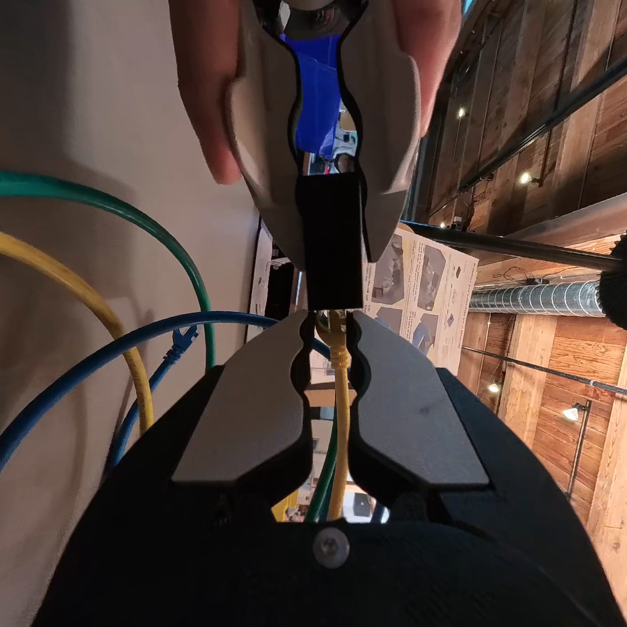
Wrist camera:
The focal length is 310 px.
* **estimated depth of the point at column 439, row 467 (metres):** 0.06
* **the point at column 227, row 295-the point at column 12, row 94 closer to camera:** point at column 12, row 94
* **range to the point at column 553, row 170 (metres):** 3.63
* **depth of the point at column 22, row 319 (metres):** 0.11
